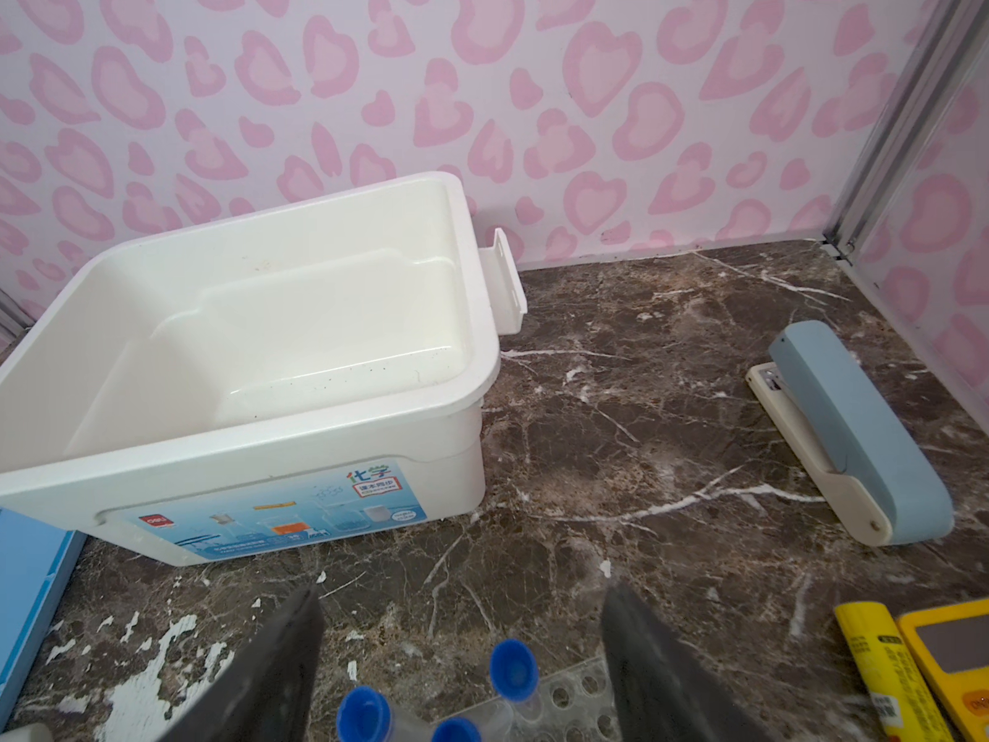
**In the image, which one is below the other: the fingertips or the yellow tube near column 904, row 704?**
the yellow tube near column 904, row 704

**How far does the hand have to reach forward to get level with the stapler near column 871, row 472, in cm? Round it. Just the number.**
15

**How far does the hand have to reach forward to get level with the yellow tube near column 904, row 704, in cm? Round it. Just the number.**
5

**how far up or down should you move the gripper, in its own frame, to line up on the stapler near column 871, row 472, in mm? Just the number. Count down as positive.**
85

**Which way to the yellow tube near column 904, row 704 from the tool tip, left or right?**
right

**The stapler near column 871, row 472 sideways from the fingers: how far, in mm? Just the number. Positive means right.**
267

